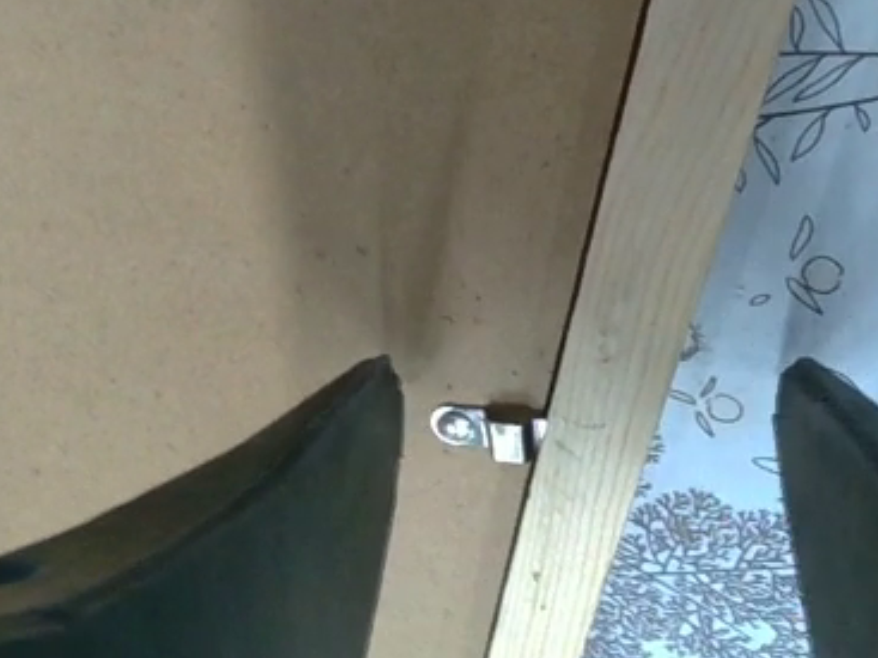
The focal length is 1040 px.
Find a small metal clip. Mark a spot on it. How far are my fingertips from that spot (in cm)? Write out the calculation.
Where the fingertips would meet: at (585, 378), depth: about 14.9 cm
Small metal clip: at (508, 431), depth: about 16.1 cm
Ahead = object depth - fingertip depth = 16.1 - 14.9 = 1.2 cm
Right of the fingertips: about -1.2 cm
Down from the fingertips: about 1.0 cm
Distance = sqrt(ahead^2 + right^2 + down^2) = sqrt(1.2^2 + (-1.2)^2 + 1.0^2) = 2.0 cm
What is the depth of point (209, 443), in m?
0.176
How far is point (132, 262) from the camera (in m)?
0.159
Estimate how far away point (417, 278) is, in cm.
15.1
